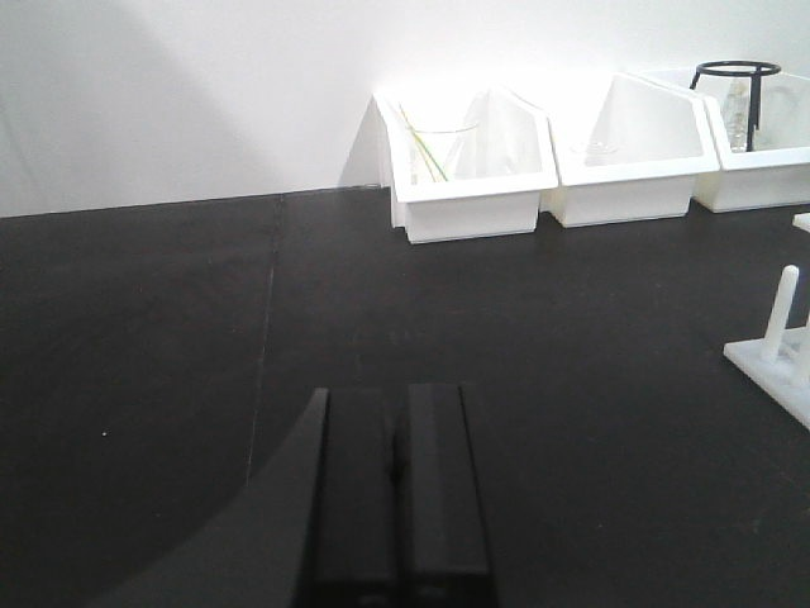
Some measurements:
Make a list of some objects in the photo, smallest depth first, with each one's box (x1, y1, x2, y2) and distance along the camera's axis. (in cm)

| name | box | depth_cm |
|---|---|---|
| white peg rack | [724, 266, 810, 429] | 40.9 |
| white plastic bin | [642, 67, 810, 212] | 63.1 |
| black ring stand | [690, 61, 781, 152] | 64.9 |
| clear plastic bottle | [721, 77, 749, 152] | 67.9 |
| white plastic bin | [510, 73, 719, 227] | 74.6 |
| white plastic bin | [375, 86, 558, 243] | 75.7 |

